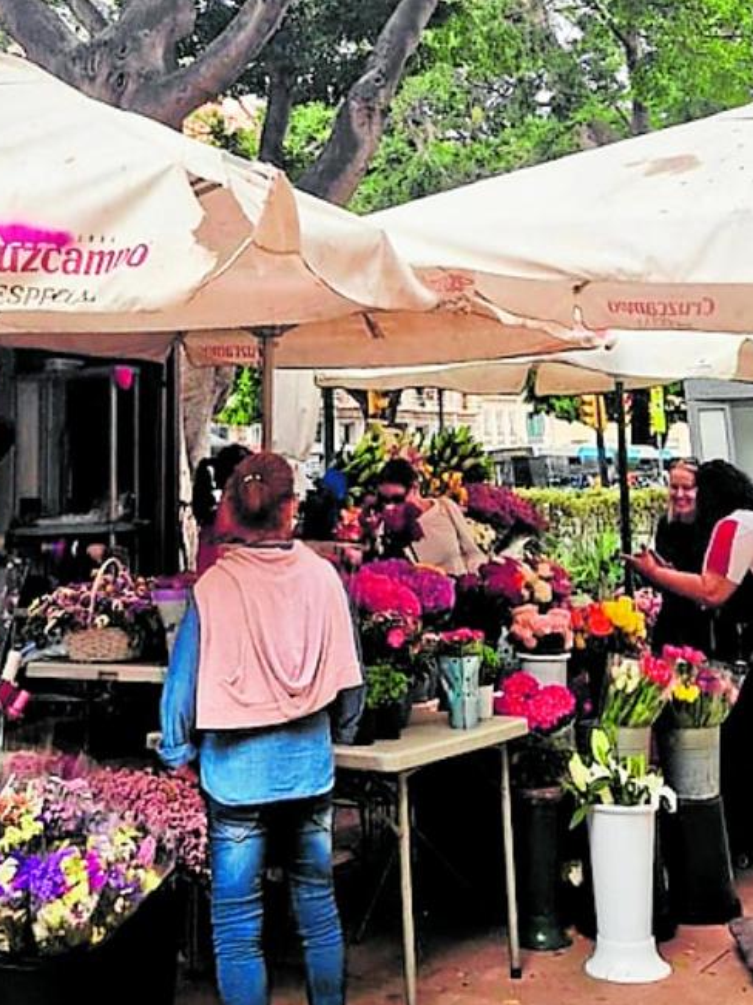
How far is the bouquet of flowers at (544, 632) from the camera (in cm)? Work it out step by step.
Edge pixels: (509, 630), (572, 630)
True span ~ 23.3 cm
Apparent span = 572 - 509 = 63 px
Focal length ~ 1340 px
Depth = focal length * true span / apparent span = 1340 * 23.3 / 63 = 495.6 cm
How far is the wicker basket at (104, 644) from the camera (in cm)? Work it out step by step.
Edge pixels: (64, 645), (134, 643)
True span ~ 24.2 cm
Apparent span = sqrt((134 - 64)**2 + (645 - 643)**2) = 70 px
Depth = focal length * true span / apparent span = 1340 * 24.2 / 70 = 463.3 cm
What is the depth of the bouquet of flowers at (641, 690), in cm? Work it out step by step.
Edge pixels: (644, 652), (644, 727)
True span ~ 26.2 cm
Apparent span = 727 - 652 = 75 px
Depth = focal length * true span / apparent span = 1340 * 26.2 / 75 = 468.1 cm
